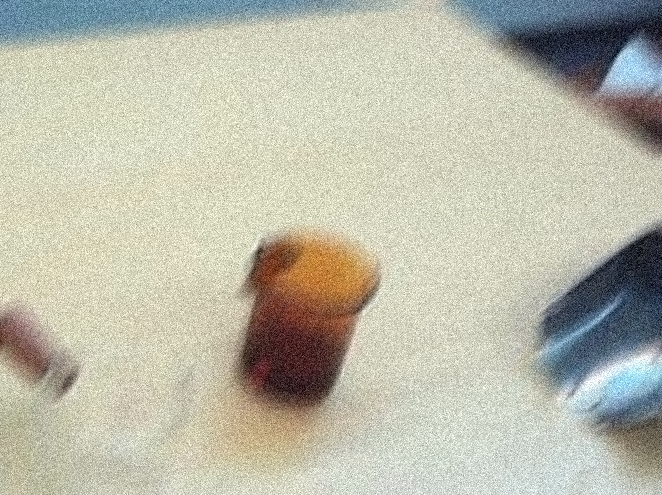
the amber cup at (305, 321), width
1.9in
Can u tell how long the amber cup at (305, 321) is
3.2in
